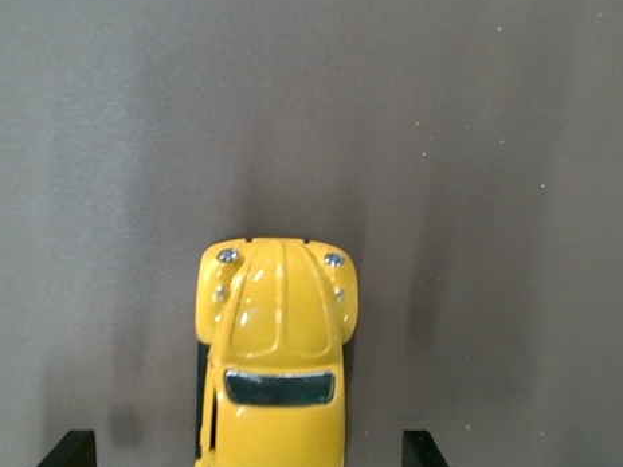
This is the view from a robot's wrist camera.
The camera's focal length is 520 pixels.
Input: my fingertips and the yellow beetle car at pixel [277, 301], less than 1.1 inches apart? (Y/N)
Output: N
